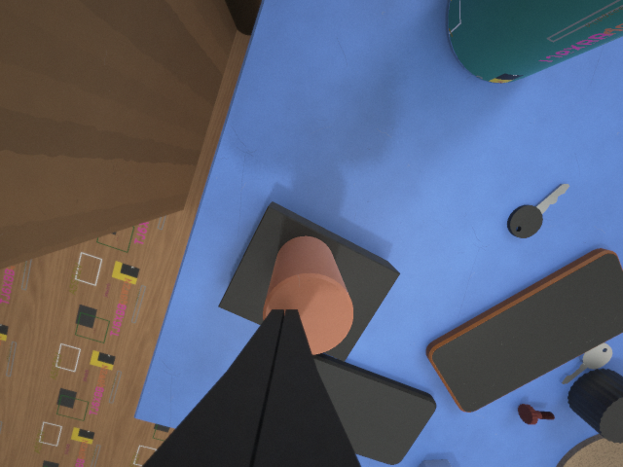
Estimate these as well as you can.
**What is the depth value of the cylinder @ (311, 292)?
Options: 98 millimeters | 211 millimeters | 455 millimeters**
98 millimeters

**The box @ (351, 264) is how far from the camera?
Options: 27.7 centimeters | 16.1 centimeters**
16.1 centimeters

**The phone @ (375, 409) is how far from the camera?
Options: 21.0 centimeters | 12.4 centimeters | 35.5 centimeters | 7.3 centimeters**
21.0 centimeters

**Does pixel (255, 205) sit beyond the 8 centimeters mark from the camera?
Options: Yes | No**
Yes

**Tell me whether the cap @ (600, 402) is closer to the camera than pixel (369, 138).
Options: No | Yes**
No

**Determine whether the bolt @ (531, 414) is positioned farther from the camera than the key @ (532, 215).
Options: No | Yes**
Yes

